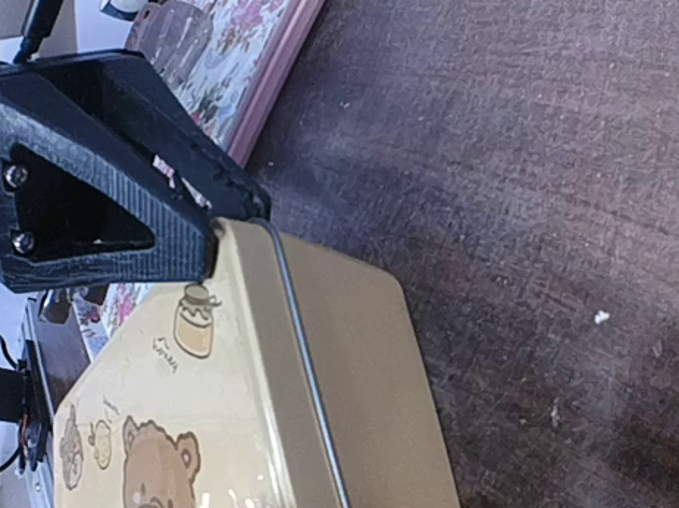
A string stretched from the point at [635, 185] to the point at [525, 181] would measure 3 cm.
Relative to the camera, the point at [635, 185] sits at a depth of 11 cm.
The point at [525, 181] sits 13 cm from the camera.
The range from the camera to the point at [615, 461] is 9 cm.
From the lens, the point at [187, 334] is about 12 cm away.
The direct distance between the point at [122, 336] and the point at [387, 334] works out to 9 cm.
In camera coordinates, the point at [122, 336] has a depth of 16 cm.
